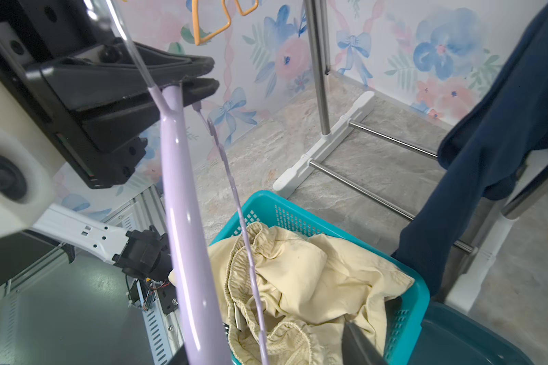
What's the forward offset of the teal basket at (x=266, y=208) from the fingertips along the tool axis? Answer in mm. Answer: 385 millimeters
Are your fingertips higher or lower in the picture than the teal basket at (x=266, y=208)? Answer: lower
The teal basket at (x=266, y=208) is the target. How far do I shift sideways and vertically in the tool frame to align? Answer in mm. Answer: left: 36 millimeters, down: 143 millimeters
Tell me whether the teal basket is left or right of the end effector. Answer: left
